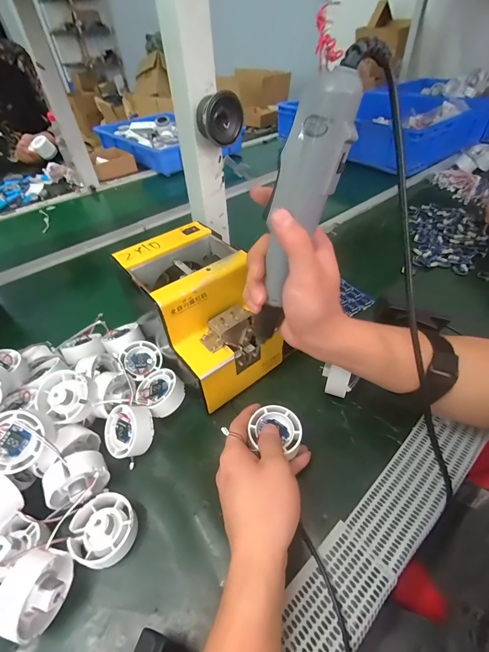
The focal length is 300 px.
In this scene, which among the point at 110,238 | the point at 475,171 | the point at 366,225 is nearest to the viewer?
the point at 366,225

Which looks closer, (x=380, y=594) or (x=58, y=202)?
(x=380, y=594)

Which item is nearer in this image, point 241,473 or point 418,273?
point 241,473

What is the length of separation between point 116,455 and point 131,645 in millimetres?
148

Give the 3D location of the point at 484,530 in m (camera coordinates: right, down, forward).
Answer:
(0.347, 0.295, 0.439)

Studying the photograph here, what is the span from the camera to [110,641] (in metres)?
0.238

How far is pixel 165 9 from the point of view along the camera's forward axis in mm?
302

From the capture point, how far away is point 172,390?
35.5cm

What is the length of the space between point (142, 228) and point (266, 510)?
27.84 inches

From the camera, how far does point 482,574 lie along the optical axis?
38.7 cm

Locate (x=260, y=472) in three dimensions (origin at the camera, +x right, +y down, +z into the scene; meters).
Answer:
(0.013, 0.117, 0.243)

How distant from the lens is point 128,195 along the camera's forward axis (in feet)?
3.219

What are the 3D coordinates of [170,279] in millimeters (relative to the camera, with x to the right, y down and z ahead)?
(-99, -61, 403)

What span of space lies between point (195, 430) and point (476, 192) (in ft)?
2.330

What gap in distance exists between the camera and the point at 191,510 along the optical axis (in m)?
0.291

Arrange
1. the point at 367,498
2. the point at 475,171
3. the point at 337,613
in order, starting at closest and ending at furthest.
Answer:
the point at 337,613
the point at 367,498
the point at 475,171

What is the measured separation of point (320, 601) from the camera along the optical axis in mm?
243

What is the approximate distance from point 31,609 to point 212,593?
137mm

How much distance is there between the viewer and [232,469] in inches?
10.10

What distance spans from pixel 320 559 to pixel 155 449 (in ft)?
0.643

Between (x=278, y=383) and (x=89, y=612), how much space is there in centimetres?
27.5

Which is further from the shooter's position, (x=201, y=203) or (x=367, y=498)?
(x=201, y=203)

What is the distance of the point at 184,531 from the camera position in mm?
278
